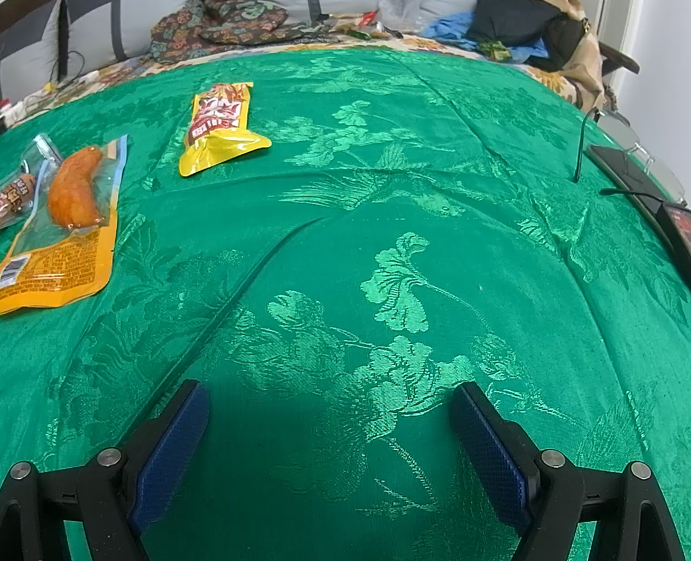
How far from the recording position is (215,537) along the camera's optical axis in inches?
3.23

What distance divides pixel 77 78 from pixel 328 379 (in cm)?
134.5

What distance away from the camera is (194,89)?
0.317 metres

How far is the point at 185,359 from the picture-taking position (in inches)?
4.79

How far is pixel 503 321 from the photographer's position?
13.8cm

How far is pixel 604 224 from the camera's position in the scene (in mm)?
189

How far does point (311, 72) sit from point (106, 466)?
400mm

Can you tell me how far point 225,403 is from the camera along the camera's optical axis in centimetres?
11.3

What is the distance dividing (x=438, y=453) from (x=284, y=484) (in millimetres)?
52

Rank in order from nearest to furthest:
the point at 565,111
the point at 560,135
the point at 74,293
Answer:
the point at 74,293 → the point at 560,135 → the point at 565,111

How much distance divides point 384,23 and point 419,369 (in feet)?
3.646

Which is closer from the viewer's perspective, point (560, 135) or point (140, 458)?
point (140, 458)

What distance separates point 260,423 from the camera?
4.28 inches

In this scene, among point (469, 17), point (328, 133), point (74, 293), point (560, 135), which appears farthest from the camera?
point (469, 17)

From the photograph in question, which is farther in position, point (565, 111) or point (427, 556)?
point (565, 111)

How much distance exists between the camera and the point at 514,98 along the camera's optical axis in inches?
13.20

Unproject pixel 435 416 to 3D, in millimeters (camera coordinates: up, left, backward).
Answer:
(-47, -32, -113)

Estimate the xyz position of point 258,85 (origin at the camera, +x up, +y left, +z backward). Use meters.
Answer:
(0.205, 0.088, -0.314)

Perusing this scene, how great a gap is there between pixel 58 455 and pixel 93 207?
15.1 cm

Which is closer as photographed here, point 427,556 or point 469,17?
point 427,556

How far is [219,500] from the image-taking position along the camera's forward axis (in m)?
0.090

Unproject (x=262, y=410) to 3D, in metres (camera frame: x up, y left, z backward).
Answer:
(-0.045, 0.028, -0.112)

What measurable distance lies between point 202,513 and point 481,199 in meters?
0.206
